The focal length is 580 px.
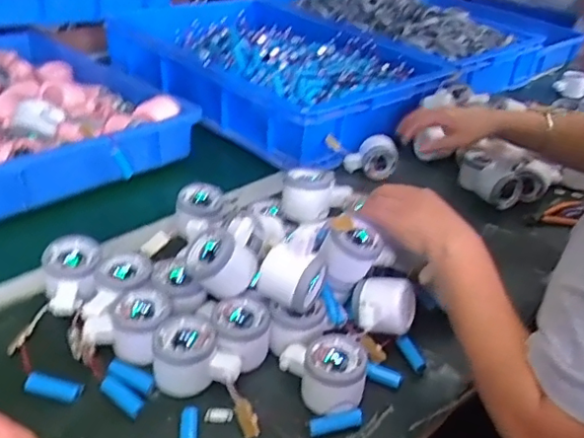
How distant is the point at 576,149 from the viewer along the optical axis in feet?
2.76

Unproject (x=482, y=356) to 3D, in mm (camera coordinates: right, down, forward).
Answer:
(172, 124, 515)

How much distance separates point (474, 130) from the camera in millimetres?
809

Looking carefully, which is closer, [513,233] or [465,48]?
[513,233]

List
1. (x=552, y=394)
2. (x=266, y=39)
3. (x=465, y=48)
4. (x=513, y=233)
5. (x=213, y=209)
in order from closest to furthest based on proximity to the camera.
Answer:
(x=552, y=394) < (x=213, y=209) < (x=513, y=233) < (x=266, y=39) < (x=465, y=48)

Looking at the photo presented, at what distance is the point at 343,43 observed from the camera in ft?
3.63

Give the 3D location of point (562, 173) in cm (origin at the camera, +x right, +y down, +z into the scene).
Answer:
(44.1, -7.5, 92.5)

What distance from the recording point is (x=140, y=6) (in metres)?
1.22

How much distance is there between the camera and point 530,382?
0.47 metres

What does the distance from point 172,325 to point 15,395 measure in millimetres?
158

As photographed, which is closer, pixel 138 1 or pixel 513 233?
pixel 513 233

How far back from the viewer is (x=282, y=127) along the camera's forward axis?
87.7 centimetres

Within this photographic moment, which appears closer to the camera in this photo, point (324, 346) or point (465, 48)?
point (324, 346)

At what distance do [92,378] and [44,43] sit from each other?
0.80m

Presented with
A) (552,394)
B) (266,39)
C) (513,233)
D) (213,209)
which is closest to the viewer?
(552,394)

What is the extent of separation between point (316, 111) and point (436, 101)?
0.27 m

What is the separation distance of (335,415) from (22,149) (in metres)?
0.52

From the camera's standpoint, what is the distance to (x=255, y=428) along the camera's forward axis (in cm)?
51.5

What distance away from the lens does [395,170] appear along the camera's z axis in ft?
3.06

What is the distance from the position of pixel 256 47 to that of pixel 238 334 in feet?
1.92

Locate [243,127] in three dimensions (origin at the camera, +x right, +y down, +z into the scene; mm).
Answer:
(-78, -147, 945)

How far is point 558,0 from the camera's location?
1.99m

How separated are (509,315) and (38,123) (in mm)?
635
